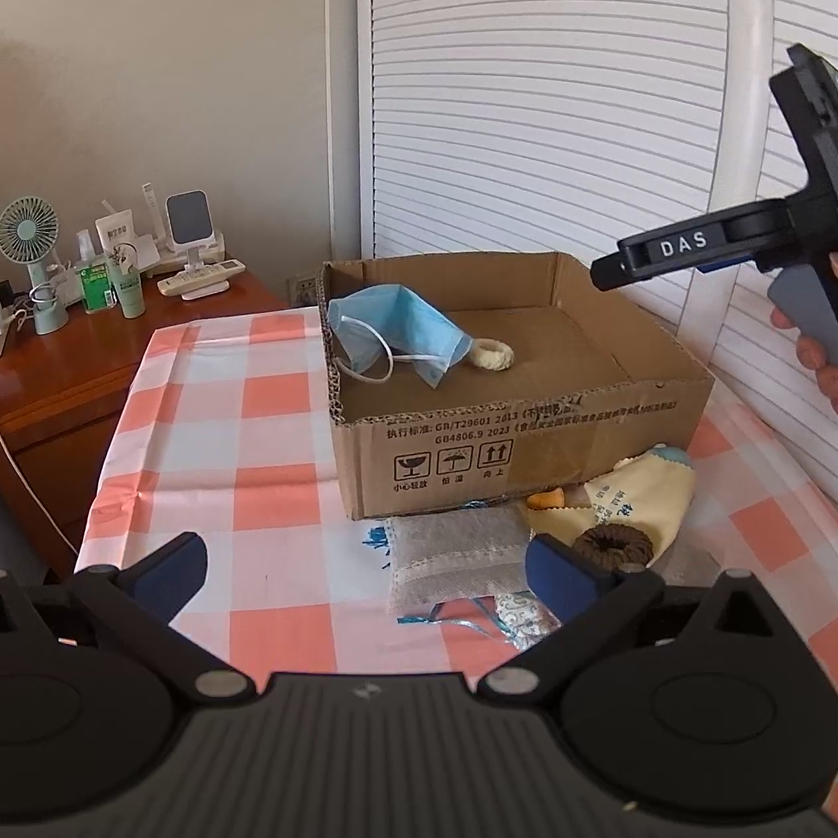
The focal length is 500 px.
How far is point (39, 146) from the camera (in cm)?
62.9
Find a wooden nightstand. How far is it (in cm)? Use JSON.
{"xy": [56, 389], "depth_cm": 51.8}
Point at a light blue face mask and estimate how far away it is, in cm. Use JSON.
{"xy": [370, 329], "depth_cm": 33.7}
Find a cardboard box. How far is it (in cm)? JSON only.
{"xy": [432, 455], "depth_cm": 26.8}
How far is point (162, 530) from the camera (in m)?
0.29
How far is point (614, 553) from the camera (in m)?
0.23
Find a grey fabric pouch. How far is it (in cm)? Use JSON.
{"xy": [470, 551], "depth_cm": 25.5}
